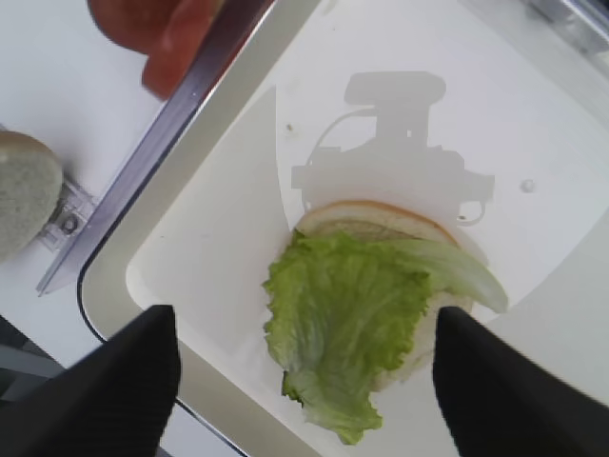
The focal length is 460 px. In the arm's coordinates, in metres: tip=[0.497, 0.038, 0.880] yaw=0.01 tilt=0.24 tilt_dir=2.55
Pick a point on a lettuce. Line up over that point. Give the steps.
Lettuce: pixel (346, 318)
Spot straight below the gripper: (337, 260)
Offset right in the picture ≈ 0.005 m
Offset up in the picture ≈ -0.023 m
Picture right, in the arm's axes = (cos(yaw), sin(yaw)) = (cos(0.01), sin(0.01)) = (1.000, 0.010)
Picture up, in the arm's axes = (-sin(yaw), cos(yaw)) = (-0.010, 1.000)
Move = offset right × picture right + offset up × picture up = 0.005 × (1.000, 0.010) + (-0.023) × (-0.010, 1.000) = (0.005, -0.023) m
Goal = tip + move = (0.497, 0.038) + (0.005, -0.023) = (0.502, 0.015) m
Distance to move = √(0.005² + (-0.023)²) = 0.024 m
Lined up before the move (within 0.02 m)? 0.024 ≥ 0.02, so no
